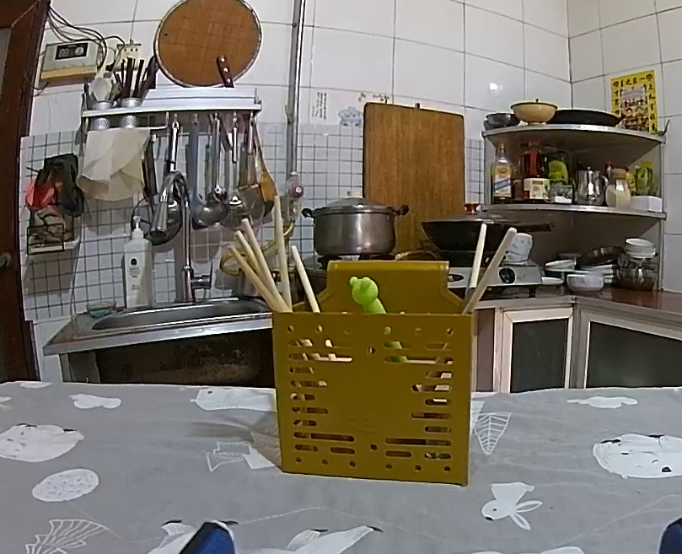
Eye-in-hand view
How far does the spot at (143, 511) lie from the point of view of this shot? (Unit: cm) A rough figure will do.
Approximately 33 centimetres
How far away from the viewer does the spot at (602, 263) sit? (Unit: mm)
Approximately 1981 millimetres
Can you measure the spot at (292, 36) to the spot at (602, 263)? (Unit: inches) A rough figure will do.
Approximately 60 inches
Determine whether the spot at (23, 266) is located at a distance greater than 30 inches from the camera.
Yes
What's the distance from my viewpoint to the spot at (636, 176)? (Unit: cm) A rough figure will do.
Approximately 185 centimetres
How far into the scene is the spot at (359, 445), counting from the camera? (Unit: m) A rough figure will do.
Approximately 0.38 metres
